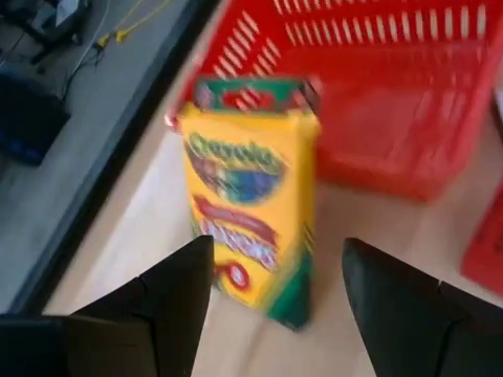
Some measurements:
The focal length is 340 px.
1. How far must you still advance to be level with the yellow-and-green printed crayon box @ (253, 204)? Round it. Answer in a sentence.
Ignoring sideways offset, the yellow-and-green printed crayon box @ (253, 204) is ahead of the fingertips along the gripper's pointing direction by 0.04 meters.
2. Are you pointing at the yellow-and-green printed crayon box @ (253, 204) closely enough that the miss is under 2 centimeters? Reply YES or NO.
YES
